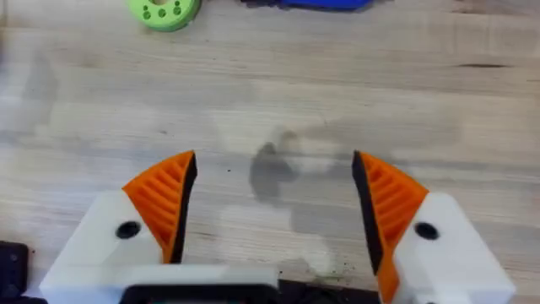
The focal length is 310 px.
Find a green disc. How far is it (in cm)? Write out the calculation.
Position in the image: (165, 17)
Edges: (135, 15), (194, 15)
Apparent size = 194 - 135 = 59 px
True size ~ 7.0 cm
Depth = focal length * true size / apparent size = 310 * 7.0 / 59 = 36.8 cm
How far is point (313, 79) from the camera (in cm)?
37.3
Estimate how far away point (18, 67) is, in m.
0.411
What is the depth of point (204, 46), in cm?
38.4
